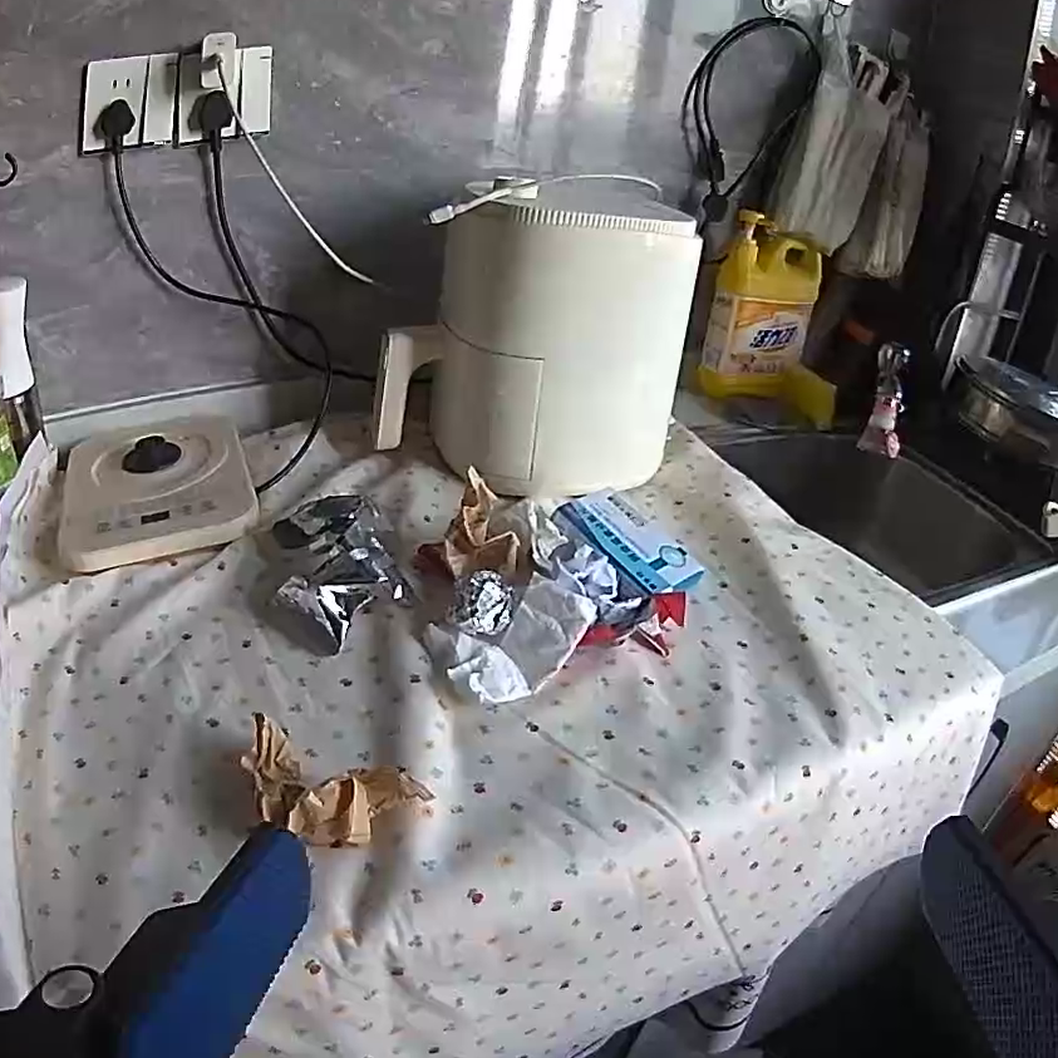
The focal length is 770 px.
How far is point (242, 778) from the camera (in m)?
0.391
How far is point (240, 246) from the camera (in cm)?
61.7
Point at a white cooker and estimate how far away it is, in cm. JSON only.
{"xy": [567, 347], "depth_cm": 58.9}
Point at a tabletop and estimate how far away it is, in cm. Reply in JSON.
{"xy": [738, 811], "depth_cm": 43.5}
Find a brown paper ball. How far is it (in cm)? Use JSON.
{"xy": [330, 788], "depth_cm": 35.6}
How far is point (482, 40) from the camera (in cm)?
60.4
